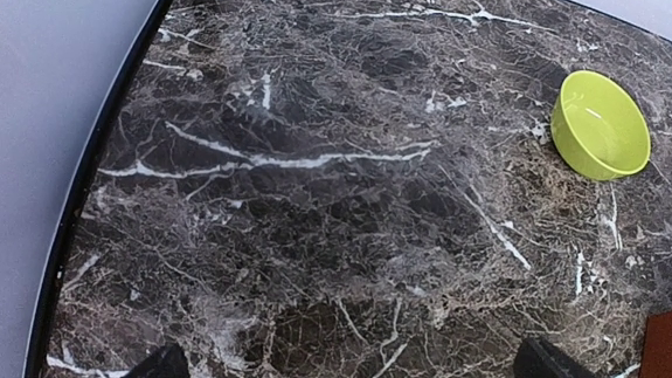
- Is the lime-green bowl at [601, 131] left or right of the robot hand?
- I'm going with right.
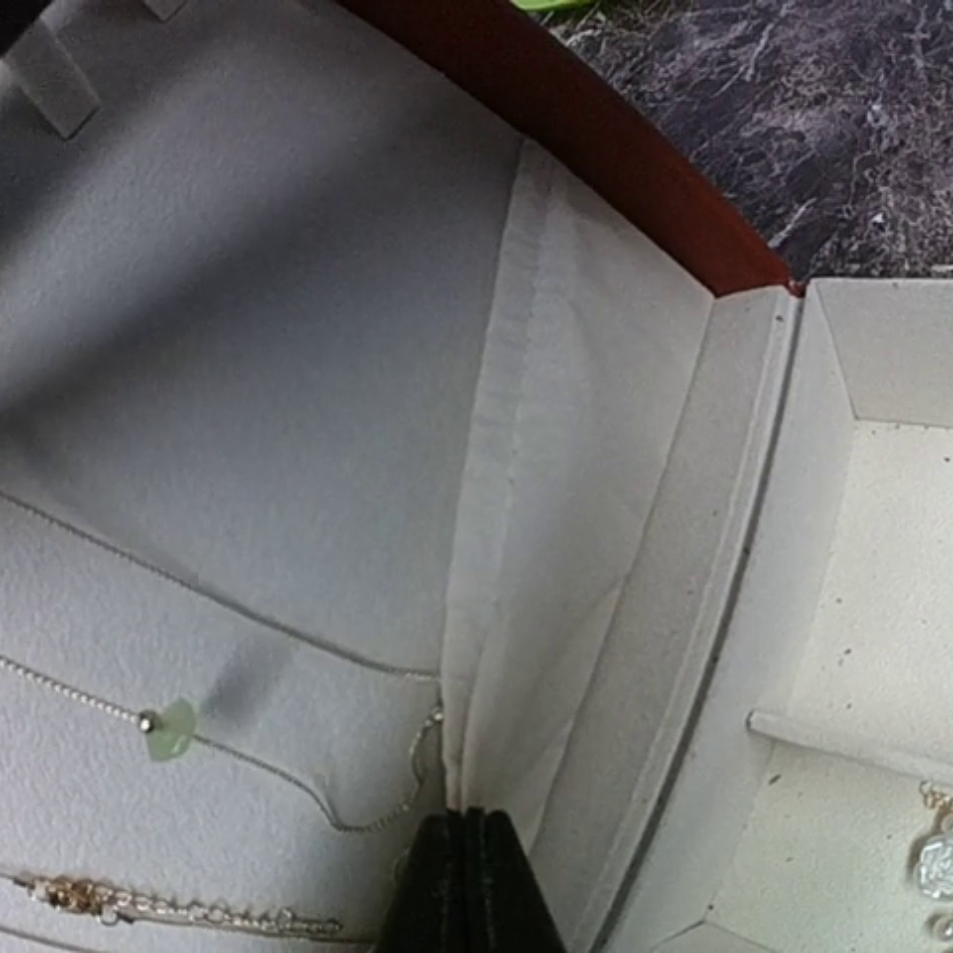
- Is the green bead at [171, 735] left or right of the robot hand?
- I'm going with left.
